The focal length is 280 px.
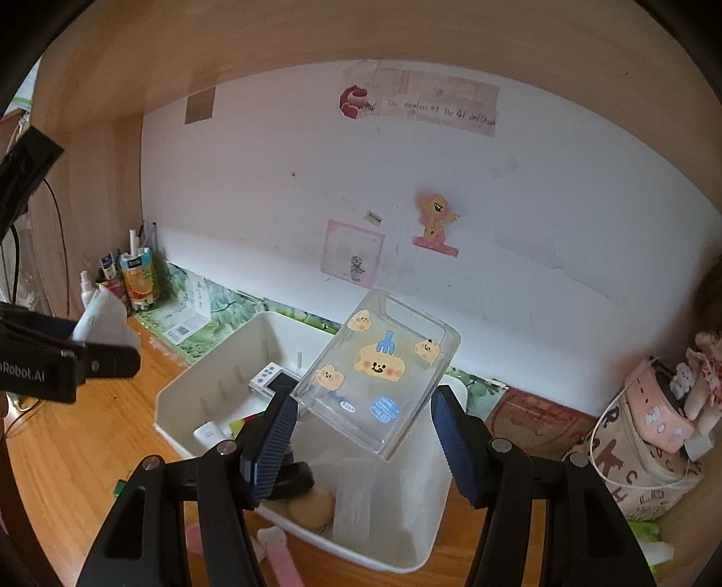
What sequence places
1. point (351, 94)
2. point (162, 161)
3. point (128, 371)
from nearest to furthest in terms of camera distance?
point (128, 371), point (351, 94), point (162, 161)

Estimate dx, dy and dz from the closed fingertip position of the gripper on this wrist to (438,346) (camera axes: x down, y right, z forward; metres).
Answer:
(-0.026, 0.028, -0.022)

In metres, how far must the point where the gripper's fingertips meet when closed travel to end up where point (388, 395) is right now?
0.03

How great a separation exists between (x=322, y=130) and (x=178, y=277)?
445mm

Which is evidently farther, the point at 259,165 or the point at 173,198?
the point at 173,198

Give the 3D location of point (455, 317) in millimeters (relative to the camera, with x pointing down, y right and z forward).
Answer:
(-2, 103, 311)

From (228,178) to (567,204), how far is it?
43.8cm

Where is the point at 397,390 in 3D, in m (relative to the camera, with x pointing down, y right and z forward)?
(0.026, 0.012, 0.101)

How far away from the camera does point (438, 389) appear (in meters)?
0.10

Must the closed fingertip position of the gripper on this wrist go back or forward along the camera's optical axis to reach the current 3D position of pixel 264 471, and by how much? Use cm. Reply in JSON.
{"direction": "back", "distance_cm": 6.1}

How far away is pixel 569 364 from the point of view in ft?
0.90

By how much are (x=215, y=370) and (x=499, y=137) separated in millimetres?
427

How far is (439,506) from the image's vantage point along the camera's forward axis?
19.7 centimetres

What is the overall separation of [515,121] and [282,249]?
32.3 cm

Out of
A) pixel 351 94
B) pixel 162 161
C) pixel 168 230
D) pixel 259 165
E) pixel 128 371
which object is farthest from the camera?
pixel 168 230

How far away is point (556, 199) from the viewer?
0.680 feet

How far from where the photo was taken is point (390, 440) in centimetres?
9.4

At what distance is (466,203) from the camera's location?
0.817 feet

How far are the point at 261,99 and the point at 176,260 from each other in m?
0.37

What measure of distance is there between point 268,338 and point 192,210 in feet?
0.89

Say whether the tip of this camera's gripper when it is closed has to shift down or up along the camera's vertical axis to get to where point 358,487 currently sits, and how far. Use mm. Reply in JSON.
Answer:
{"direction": "down", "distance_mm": 126}

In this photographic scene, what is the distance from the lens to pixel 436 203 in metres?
0.26

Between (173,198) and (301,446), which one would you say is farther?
(173,198)

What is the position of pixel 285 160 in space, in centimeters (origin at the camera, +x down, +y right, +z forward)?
(-19.8, -10.0, 29.8)

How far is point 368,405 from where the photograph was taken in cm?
9.9

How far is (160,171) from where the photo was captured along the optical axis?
39.0cm
